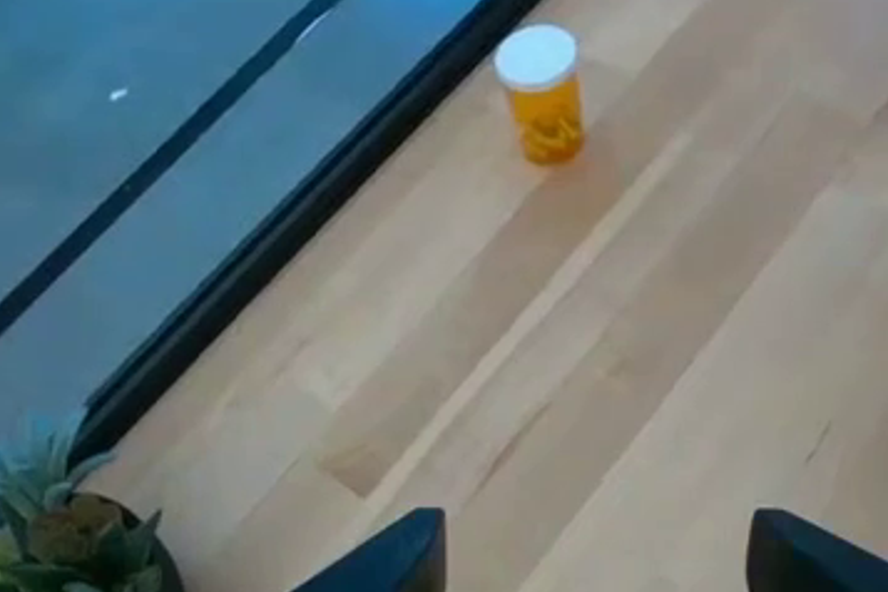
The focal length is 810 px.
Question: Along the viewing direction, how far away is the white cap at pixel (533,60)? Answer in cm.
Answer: 43.9 cm

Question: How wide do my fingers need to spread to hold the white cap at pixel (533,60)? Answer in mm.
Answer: 44 mm

